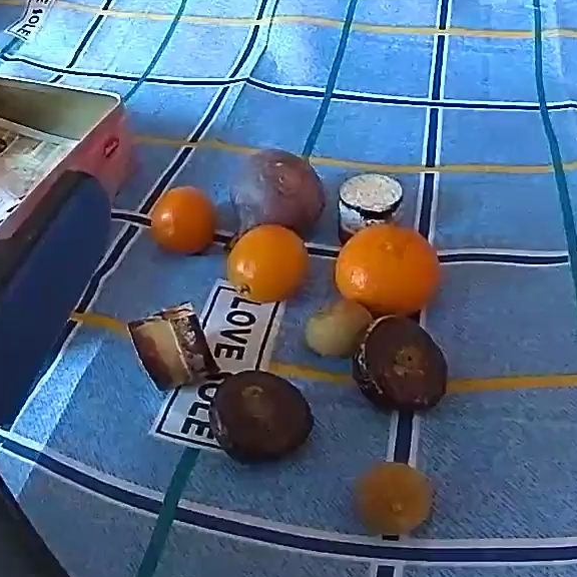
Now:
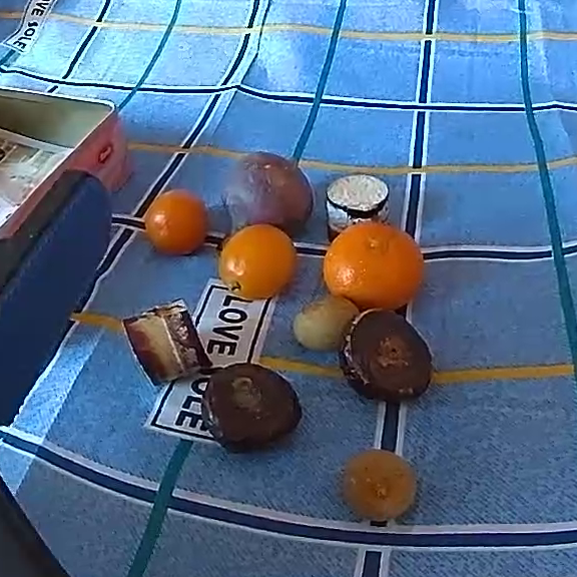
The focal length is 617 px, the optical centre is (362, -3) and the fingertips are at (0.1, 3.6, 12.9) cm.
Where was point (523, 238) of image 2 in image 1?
[540, 243]
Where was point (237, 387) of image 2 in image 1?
[248, 395]
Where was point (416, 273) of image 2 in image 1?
[431, 277]
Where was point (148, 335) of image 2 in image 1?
[154, 339]
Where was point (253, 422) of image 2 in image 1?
[265, 432]
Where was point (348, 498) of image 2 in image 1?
[360, 511]
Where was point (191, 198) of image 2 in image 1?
[199, 195]
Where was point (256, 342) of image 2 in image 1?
[266, 346]
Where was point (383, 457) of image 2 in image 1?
[396, 469]
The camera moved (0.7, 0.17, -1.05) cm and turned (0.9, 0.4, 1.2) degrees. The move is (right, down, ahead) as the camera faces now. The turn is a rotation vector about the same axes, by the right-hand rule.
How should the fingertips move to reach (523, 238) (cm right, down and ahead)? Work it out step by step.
Same point in image 1: (540, 243)
Lens distortion: too large to triangulate
Depth by eye ≈ 30.1 cm
Right of the camera ≈ 8.5 cm
Down from the camera ≈ 12.8 cm
From the fingertips = (right, down, depth) - fingertips = (8.5, 12.8, 30.1) - (0.1, 3.6, 12.9) = (8.4, 9.2, 17.2) cm
Would closing now pinch that exact spot? no
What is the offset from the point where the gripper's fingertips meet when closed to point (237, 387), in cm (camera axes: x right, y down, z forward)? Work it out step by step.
Same point in image 1: (248, 395)
Lens distortion: too large to triangulate
Depth by eye ≈ 19.6 cm
Right of the camera ≈ -4.7 cm
Down from the camera ≈ 14.7 cm
From the fingertips = (right, down, depth) - fingertips = (-4.7, 14.7, 19.6) - (0.1, 3.6, 12.9) = (-4.8, 11.1, 6.7) cm
Would closing now pinch that exact spot? no
